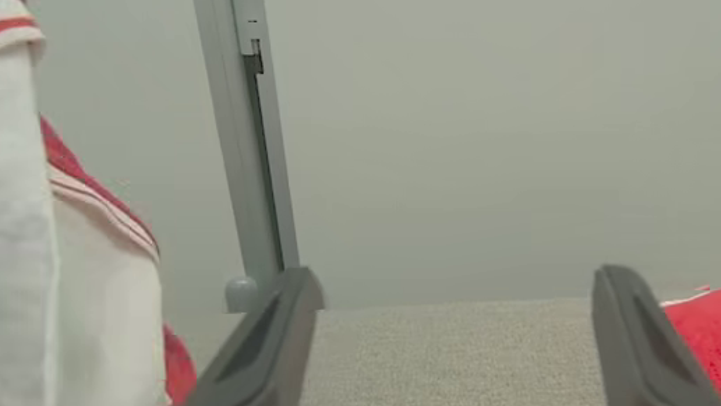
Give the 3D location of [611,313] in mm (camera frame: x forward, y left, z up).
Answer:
(92, -35, -15)

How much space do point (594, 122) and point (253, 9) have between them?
1.202 feet

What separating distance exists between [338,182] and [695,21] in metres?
0.40

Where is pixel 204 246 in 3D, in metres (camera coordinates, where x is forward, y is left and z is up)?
(0.801, 0.175, -0.049)

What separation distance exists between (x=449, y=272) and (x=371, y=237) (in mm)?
98

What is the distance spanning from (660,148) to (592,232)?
0.12 meters

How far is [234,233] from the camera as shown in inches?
31.28

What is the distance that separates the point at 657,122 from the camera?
2.274 feet

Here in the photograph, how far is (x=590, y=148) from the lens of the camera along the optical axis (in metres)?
0.71

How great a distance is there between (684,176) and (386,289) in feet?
1.16

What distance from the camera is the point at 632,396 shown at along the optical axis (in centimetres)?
7.9

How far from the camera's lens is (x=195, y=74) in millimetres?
736

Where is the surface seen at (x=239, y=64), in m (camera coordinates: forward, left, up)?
(0.732, 0.123, 0.142)

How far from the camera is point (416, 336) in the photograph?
40.3cm

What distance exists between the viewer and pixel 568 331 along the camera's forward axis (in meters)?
0.39

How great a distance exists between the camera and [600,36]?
67.2 cm

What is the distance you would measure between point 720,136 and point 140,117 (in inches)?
24.04

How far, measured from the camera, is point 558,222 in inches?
29.28
